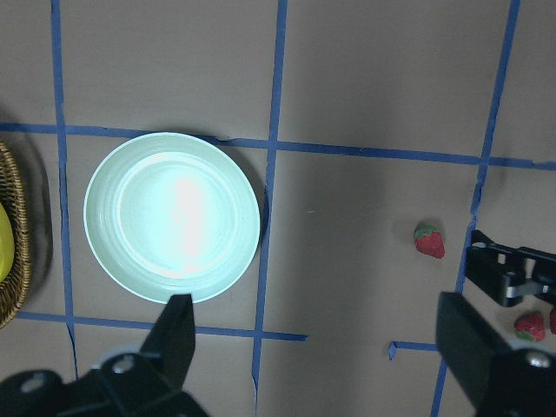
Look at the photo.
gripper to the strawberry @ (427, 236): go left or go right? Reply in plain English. To line up with the strawberry @ (427, 236), the gripper must shift right.
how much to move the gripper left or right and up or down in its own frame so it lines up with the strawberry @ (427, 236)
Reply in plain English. To line the gripper up with the strawberry @ (427, 236) in its own frame, it should move 13.9 cm to the right and 5.3 cm down.
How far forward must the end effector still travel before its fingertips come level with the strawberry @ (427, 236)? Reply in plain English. In the pointing direction, the distance still to close between the jaws and the strawberry @ (427, 236) is 28.5 cm.
